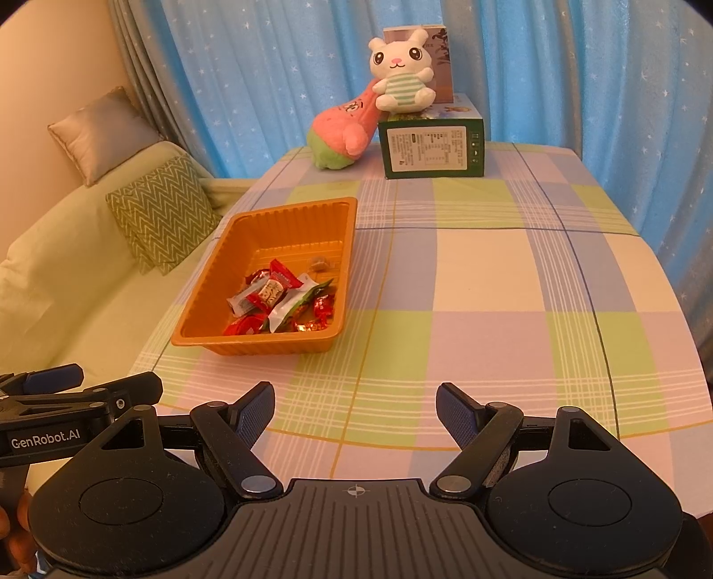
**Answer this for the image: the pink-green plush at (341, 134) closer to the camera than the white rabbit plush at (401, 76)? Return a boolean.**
false

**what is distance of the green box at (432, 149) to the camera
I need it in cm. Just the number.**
58.6

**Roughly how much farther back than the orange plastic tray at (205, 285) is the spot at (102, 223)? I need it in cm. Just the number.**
59.8

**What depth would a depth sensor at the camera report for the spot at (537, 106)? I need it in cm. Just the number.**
70.5

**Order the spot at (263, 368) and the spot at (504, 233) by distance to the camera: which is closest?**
spot at (263, 368)

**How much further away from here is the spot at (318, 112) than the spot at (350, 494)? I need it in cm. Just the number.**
92.4

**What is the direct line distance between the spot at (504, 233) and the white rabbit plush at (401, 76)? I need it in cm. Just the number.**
35.7

